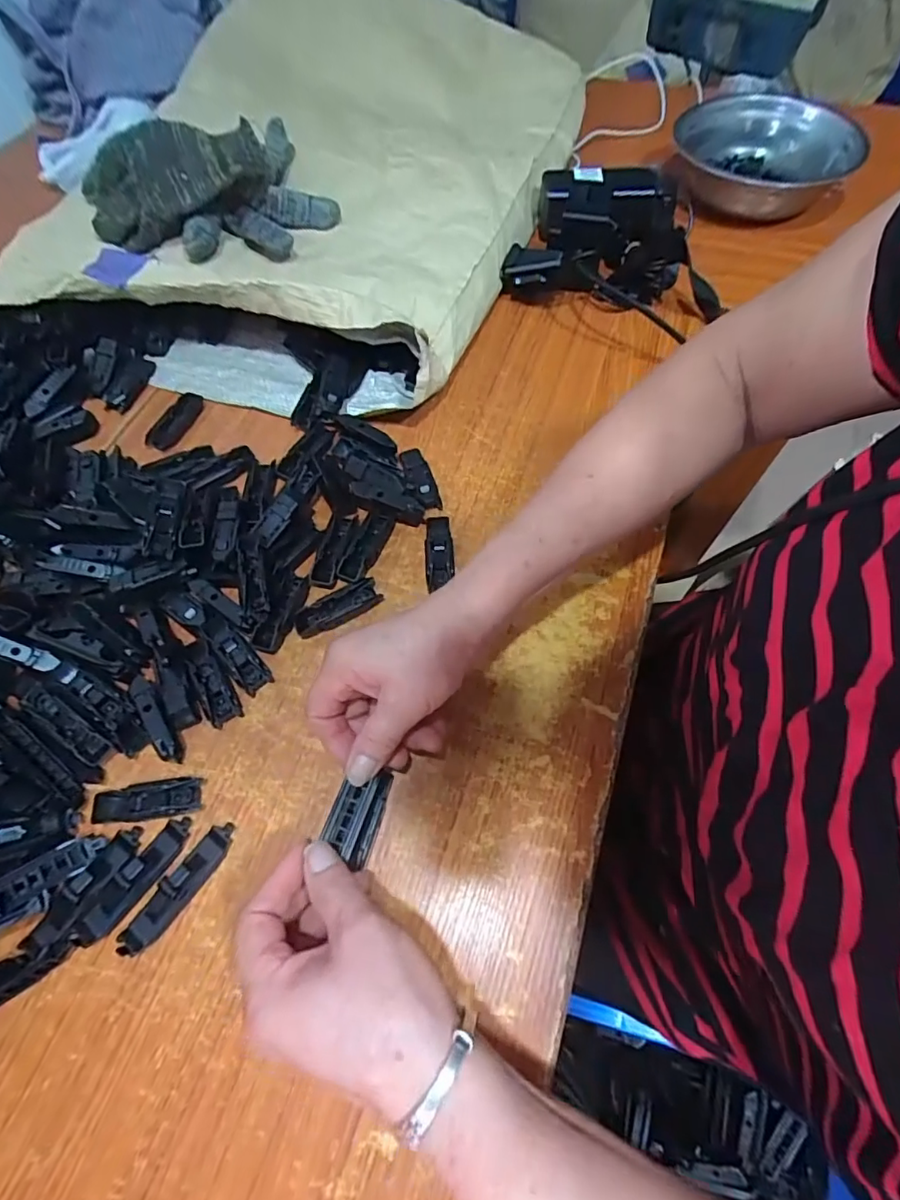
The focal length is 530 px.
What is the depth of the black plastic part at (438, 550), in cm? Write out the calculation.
Edges: (436, 516), (440, 588)
Actual size ≈ 5.8 cm
Size in pixels = √((440 - 436)² + (588 - 516)²) = 72 px
Distance = focal length × actual size / size in pixels = 530 × 5.8 / 72 = 42.7 cm
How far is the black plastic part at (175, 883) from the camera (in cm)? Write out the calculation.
Edges: (232, 824), (120, 955)
Actual size ≈ 10.4 cm
Size in pixels = √((232 - 120)² + (955 - 824)²) = 172 px
Distance = focal length × actual size / size in pixels = 530 × 10.4 / 172 = 32.0 cm
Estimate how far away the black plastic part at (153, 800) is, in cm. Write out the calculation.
Edges: (91, 810), (202, 793)
Actual size ≈ 7.3 cm
Size in pixels = √((202 - 91)² + (810 - 793)²) = 112 px
Distance = focal length × actual size / size in pixels = 530 × 7.3 / 112 = 34.5 cm
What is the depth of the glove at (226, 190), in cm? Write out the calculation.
Edges: (87, 203), (338, 204)
Actual size ≈ 24.8 cm
Size in pixels = √((338 - 87)² + (204 - 203)²) = 251 px
Distance = focal length × actual size / size in pixels = 530 × 24.8 / 251 = 52.4 cm
